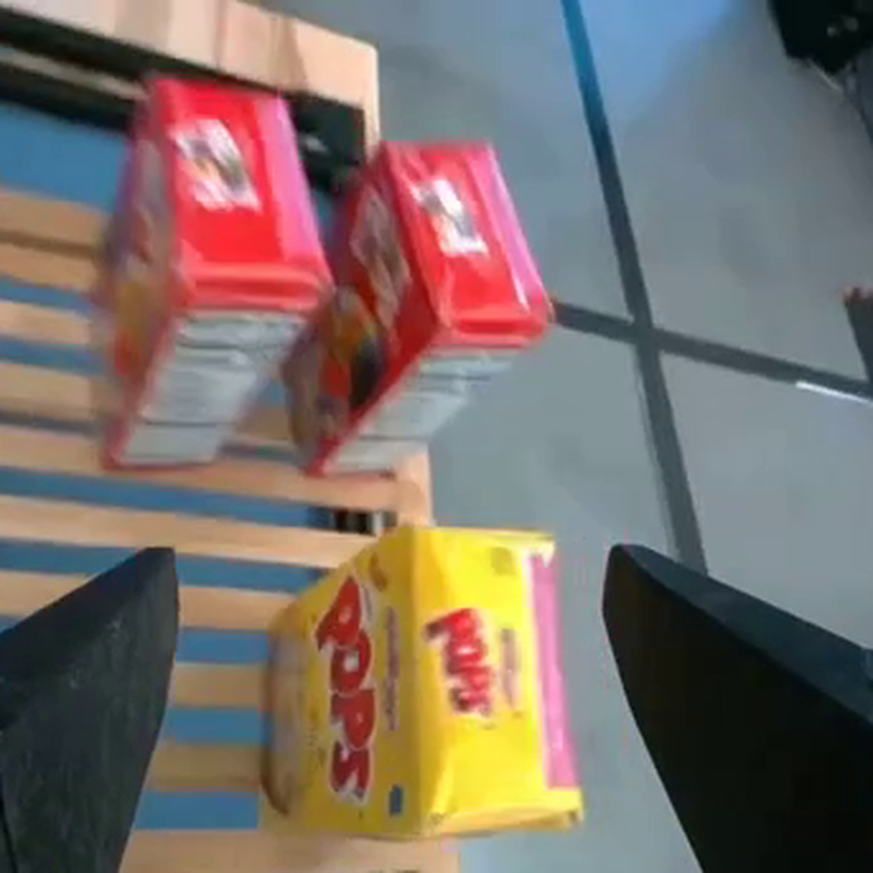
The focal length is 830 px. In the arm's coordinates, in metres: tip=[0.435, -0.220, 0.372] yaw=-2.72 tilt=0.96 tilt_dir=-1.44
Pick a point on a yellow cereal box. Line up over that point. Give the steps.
Yellow cereal box: at (421, 739)
Going straight down, the gripper lands at: (135, 795)
Offset right in the image ≈ 0.042 m
Offset up in the image ≈ -0.001 m
Image right, in the arm's axes = (cos(yaw), sin(yaw)) = (cos(-2.72), sin(-2.72)) = (-0.912, -0.409)
Image up, in the arm's axes = (-sin(yaw), cos(yaw)) = (0.409, -0.912)
Move = offset right · image right + offset up · image up = 0.042 · (-0.912, -0.409) + (-0.001) · (0.409, -0.912) = (-0.039, -0.016) m
Goal = tip + move = (0.435, -0.220) + (-0.039, -0.016) = (0.396, -0.236) m
Distance to move = √((-0.039)² + (-0.016)²) = 0.042 m
Lined up before moving (within 0.02 m)? 0.042 ≥ 0.02, so no
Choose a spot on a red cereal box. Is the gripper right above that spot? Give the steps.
Red cereal box: at (431, 316)
Going straight down, the gripper lands at: (135, 795)
Offset right in the image ≈ 0.051 m
Offset up in the image ≈ 0.121 m
Image right, in the arm's axes = (cos(yaw), sin(yaw)) = (cos(-2.72), sin(-2.72)) = (-0.912, -0.409)
Image up, in the arm's axes = (-sin(yaw), cos(yaw)) = (0.409, -0.912)
Move = offset right · image right + offset up · image up = 0.051 · (-0.912, -0.409) + 0.121 · (0.409, -0.912) = (0.003, -0.131) m
Goal = tip + move = (0.435, -0.220) + (0.003, -0.131) = (0.438, -0.351) m
Distance to move = √(0.003² + (-0.131)²) = 0.131 m
Lined up (within 0.02 m)? 0.131 ≥ 0.02, so no
